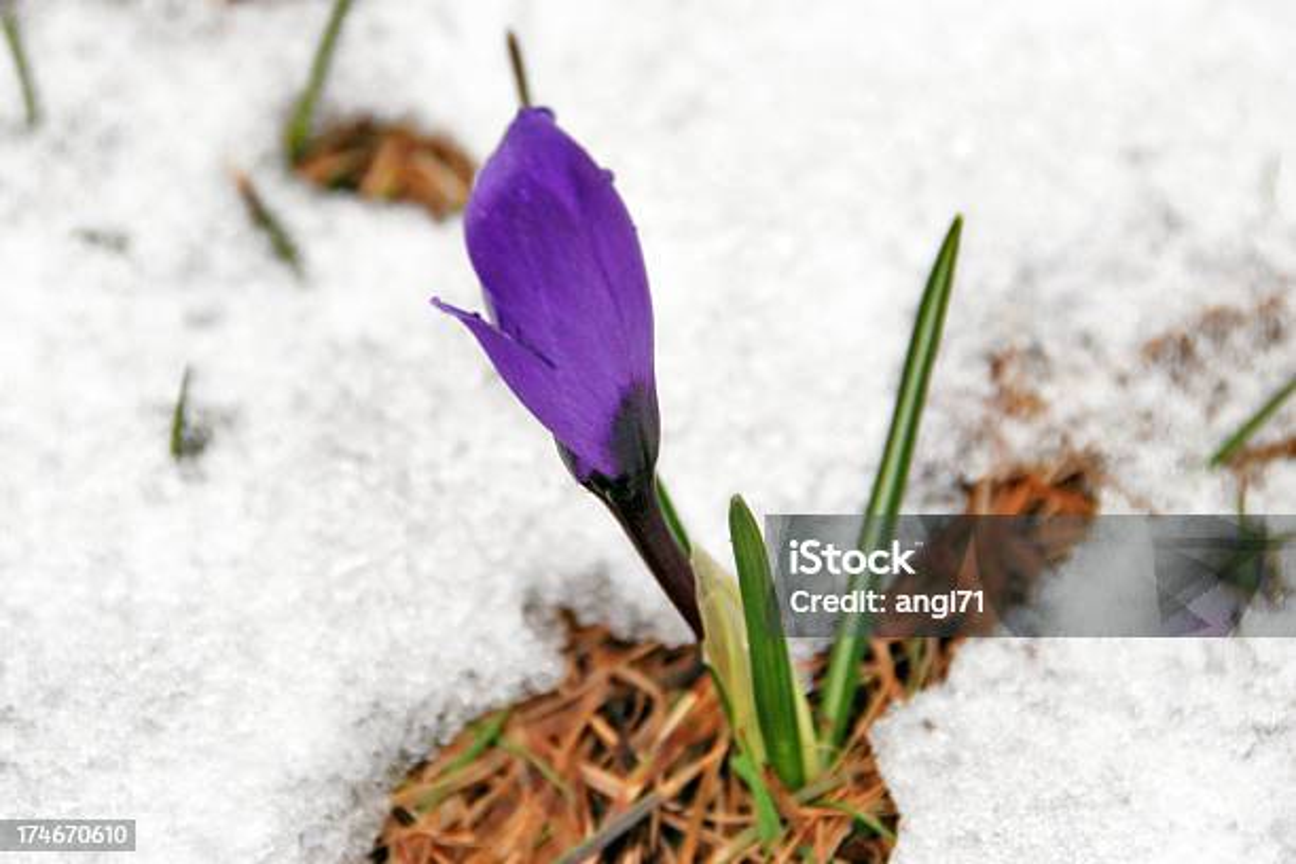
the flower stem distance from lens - 25.3 centimeters.
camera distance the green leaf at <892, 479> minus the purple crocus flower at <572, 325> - 5.7 centimeters.
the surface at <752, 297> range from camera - 32.7 centimeters.
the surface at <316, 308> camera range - 32.4 centimeters.
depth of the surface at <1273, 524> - 29.5 centimeters.
